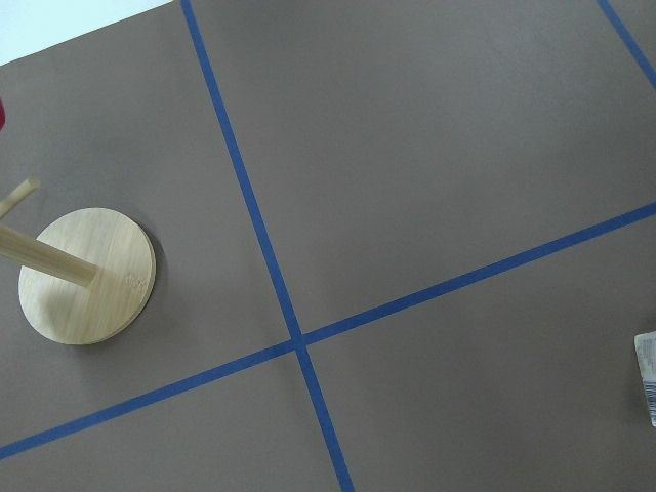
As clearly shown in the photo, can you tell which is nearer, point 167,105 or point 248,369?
point 248,369

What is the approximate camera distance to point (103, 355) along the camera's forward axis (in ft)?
1.393

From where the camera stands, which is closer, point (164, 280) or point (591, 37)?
point (164, 280)

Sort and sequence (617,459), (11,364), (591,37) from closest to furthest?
(617,459), (11,364), (591,37)

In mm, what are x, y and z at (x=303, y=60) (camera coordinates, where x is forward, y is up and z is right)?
(489, 193, -25)

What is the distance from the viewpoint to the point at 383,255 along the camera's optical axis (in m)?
0.428

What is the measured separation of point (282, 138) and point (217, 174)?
2.83 inches

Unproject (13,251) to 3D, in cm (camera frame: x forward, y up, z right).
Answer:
(33.9, -0.2, -22.4)

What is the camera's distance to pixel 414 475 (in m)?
0.378

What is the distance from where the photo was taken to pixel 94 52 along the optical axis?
0.515 meters

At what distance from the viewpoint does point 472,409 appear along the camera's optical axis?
1.270 ft

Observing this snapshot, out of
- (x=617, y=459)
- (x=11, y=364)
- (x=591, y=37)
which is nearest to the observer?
(x=617, y=459)

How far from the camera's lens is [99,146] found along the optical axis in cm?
48.3

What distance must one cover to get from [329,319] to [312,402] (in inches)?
2.78

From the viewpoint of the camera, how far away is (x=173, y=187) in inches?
18.24

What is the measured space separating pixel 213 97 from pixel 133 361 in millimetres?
267

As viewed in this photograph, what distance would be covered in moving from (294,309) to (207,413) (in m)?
0.114

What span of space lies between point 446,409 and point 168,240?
0.289m

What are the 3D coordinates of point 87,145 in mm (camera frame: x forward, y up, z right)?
(484, 106, -245)

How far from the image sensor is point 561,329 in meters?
0.398

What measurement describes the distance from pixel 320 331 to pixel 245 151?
191 millimetres

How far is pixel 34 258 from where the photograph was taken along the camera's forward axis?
360 mm

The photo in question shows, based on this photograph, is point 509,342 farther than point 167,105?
No
